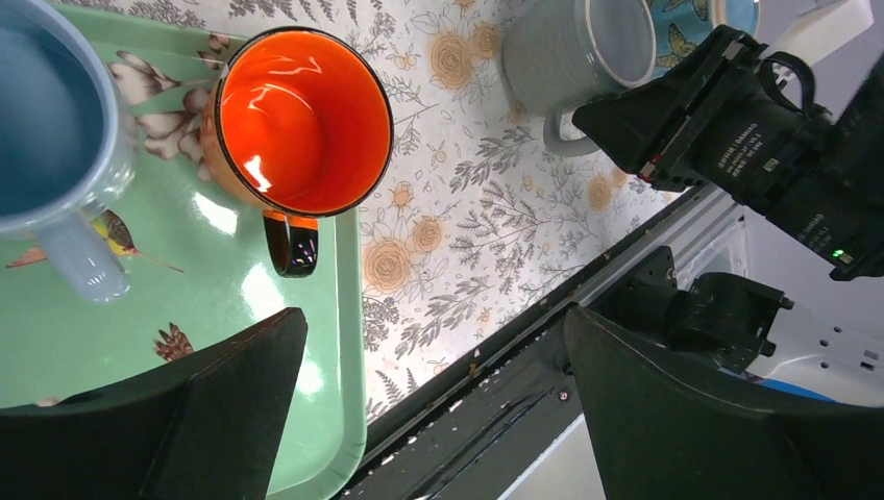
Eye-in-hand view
[request] Reading the picture upward from its lower edge, which comes last, the light blue mug at (69, 145) or the handle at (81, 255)?
A: the light blue mug
B: the handle
[reply] A
[request] Would a gripper entering from the right border of the photo reach the orange mug at (296, 132) sooner than one entering from the left border?
A: no
B: yes
[reply] A
[request] If a second camera were placed far out along the first camera's view direction, facing back at it, which object would it see as closer, the handle or the orange mug at (296, 132)?
A: the orange mug
B: the handle
[reply] A
[request] Packing a shelf left to right in the order shown in the photo, does the light blue mug at (69, 145) go in after or before the orange mug at (296, 132)?
A: after
B: before
[reply] B
[request] Suppose a robot must pull the handle, not push it, so it lines up with the image centre. Which side of the handle should the gripper hold, right or left?
A: left
B: right
[reply] B
